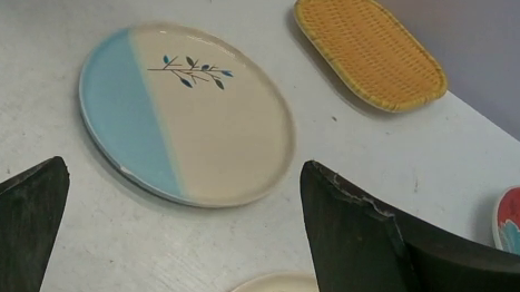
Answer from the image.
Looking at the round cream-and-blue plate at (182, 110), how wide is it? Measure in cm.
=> 20.4 cm wide.
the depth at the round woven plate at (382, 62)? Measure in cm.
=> Estimated at 58.1 cm.
